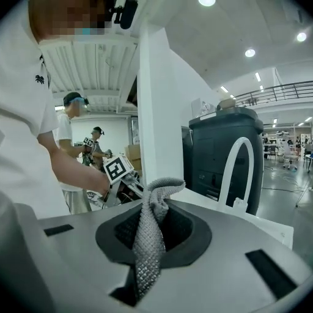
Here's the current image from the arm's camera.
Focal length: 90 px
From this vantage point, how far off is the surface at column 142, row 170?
1718 millimetres from the camera.

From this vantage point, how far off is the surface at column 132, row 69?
1361 millimetres from the camera.

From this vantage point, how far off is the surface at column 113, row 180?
240 millimetres from the camera.

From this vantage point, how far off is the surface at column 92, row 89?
1992 millimetres from the camera.

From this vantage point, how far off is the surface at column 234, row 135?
471 millimetres from the camera.

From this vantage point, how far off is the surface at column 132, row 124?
2370 millimetres from the camera.

